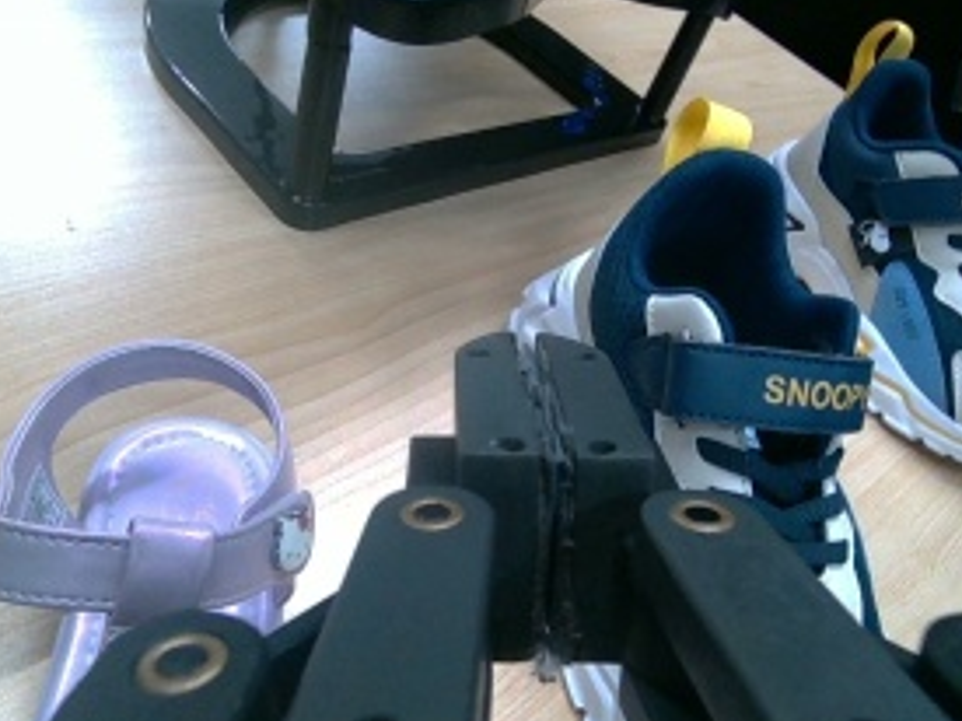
(1) Let me know the length of the strap @ (729, 383). Report lengths in centimetres.
Solution: My estimate is 6.1 cm.
(2) Is the width of the strap @ (729, 383) above 1 cm?
Solution: Yes
(3) Order the strap @ (729, 383) and the purple sandal @ (183, 537) by distance to the camera: which is closest?
Solution: The purple sandal is closer to the camera.
